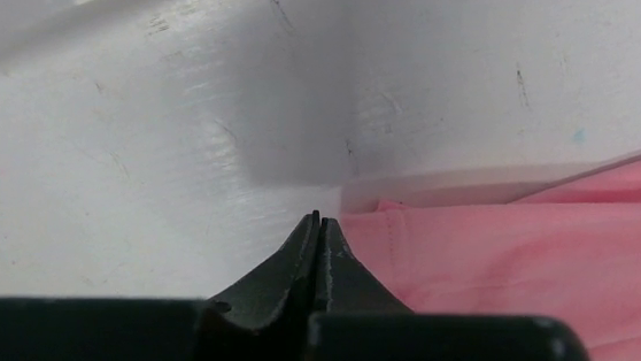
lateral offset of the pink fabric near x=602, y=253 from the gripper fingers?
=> Right: 11.5 centimeters
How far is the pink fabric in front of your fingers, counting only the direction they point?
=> 1.2 centimeters
